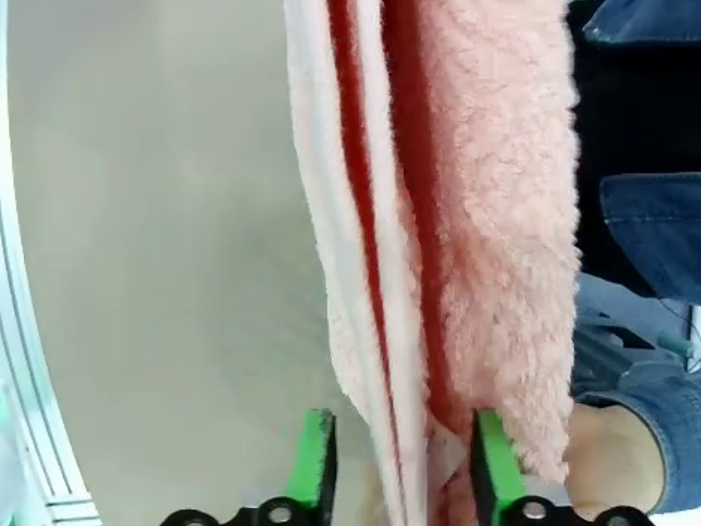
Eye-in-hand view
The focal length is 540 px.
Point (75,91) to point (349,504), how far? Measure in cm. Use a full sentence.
Going straight from point (75,91) to point (349,504) covers 54.4 cm.
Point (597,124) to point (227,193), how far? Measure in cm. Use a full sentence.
Going straight from point (597,124) to point (227,193) covers 39.4 cm.
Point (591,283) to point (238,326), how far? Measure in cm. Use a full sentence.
Going straight from point (591,283) to point (238,326) covers 144.9 cm.
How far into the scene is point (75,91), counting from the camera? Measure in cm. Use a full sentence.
The estimated depth of point (75,91) from the camera is 47.1 cm.
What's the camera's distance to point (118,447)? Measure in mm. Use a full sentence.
Point (118,447) is at a depth of 529 mm.
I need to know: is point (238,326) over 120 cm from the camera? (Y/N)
N
